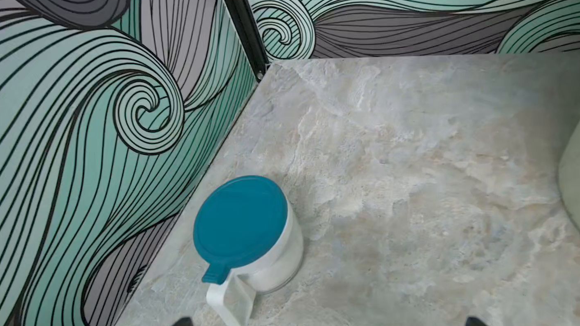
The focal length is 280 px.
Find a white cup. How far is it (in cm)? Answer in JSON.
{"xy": [247, 240], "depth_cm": 22.9}
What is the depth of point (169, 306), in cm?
28.9
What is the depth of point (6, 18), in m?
0.237
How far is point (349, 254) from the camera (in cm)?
28.9
